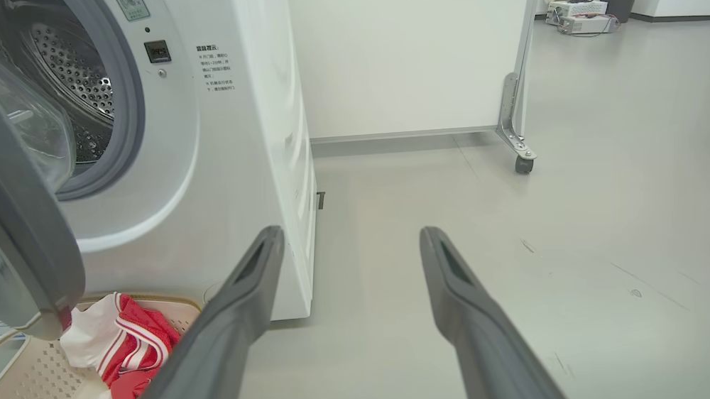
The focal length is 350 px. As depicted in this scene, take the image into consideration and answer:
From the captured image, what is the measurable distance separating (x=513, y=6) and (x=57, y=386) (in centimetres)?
119.1

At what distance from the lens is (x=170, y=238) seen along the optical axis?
44.8 cm

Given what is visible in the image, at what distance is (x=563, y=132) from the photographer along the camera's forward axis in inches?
46.52

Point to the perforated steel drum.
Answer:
[67, 71]

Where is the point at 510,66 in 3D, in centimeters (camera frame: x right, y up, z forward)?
(40.9, 35.1, 96.9)

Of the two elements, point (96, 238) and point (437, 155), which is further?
point (437, 155)

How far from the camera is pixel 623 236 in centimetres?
73.8

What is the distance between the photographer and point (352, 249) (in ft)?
2.494

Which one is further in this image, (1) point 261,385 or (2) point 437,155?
(2) point 437,155

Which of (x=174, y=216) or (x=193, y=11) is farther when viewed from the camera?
(x=174, y=216)

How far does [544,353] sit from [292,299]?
0.401m

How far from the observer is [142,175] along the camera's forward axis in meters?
0.417

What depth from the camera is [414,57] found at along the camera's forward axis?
94.6 cm

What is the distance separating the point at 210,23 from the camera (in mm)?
330

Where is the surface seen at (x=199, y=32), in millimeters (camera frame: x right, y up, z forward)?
(-147, 157, 332)

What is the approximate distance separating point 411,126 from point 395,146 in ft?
0.462

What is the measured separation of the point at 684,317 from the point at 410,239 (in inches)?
19.06

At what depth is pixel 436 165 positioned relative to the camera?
1052mm
